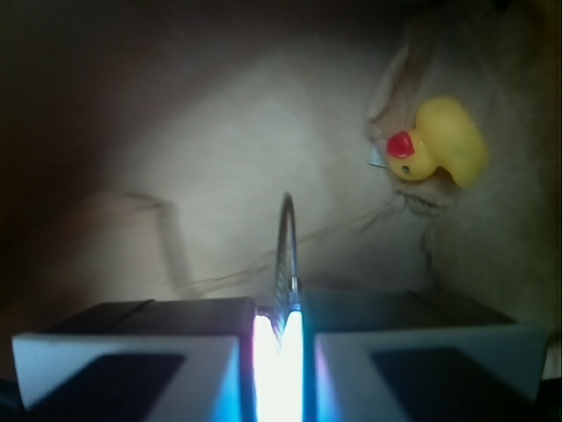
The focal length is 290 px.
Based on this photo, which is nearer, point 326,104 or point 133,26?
point 133,26

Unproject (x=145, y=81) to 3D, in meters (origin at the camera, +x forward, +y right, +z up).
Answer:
(0.111, -0.048, 0.053)

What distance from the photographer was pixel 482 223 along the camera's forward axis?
4.41 inches

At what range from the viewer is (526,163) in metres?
0.105

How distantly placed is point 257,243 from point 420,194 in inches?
2.70

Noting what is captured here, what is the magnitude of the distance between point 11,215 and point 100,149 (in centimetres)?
5.5

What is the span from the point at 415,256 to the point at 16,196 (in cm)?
17.6

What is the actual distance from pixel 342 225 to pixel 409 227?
27 millimetres

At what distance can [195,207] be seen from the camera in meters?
0.127

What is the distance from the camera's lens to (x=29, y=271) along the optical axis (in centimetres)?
13.4

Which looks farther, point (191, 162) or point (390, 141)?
point (191, 162)

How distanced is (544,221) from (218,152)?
13.7 centimetres

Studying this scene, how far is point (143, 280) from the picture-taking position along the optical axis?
0.130 meters

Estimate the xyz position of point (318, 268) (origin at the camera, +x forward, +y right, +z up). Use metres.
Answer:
(0.123, 0.021, -0.023)

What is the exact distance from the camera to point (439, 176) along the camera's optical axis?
110mm

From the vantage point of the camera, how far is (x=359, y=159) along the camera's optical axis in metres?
0.118

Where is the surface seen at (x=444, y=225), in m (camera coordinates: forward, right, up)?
(0.114, 0.072, -0.004)

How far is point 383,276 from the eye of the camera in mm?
119

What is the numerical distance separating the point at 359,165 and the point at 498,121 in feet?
0.183

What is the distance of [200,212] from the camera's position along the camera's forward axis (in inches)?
4.99
